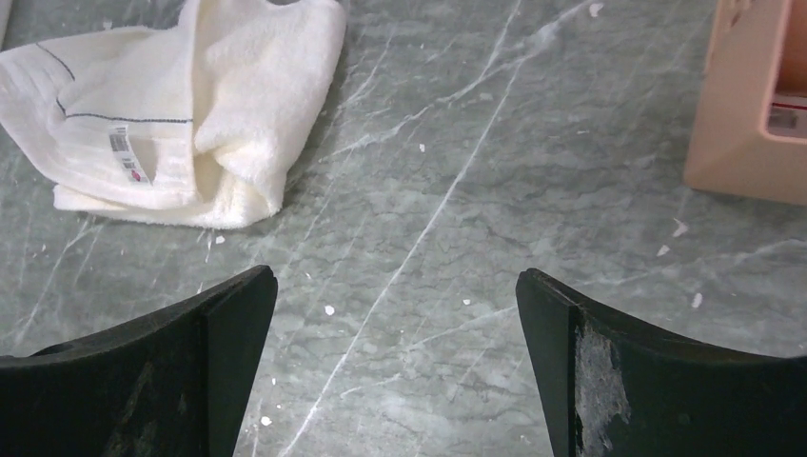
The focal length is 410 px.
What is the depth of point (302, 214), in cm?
30.8
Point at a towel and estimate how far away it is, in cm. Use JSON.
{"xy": [158, 118], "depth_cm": 30.7}
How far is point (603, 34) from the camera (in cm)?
25.8
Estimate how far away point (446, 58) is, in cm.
28.8
